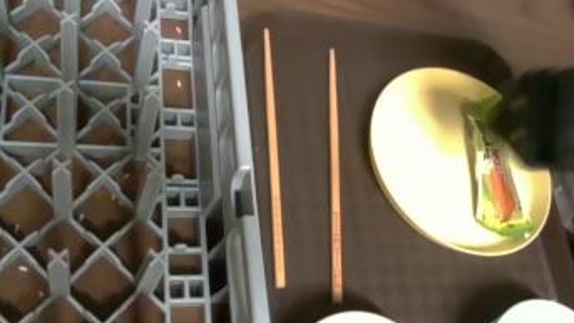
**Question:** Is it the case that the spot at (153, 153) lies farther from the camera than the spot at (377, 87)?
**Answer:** no

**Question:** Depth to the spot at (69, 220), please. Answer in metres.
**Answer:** 0.360 m

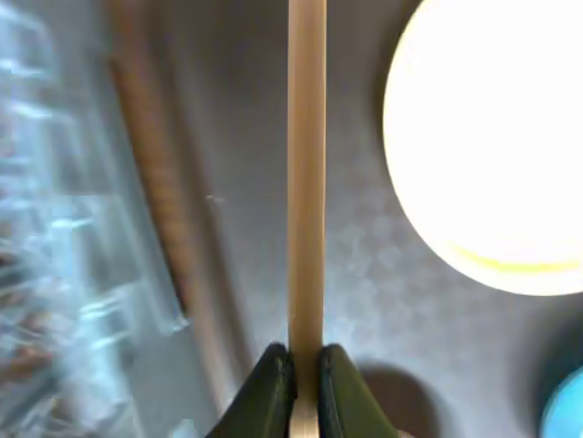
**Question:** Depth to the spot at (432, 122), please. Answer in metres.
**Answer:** 0.230 m

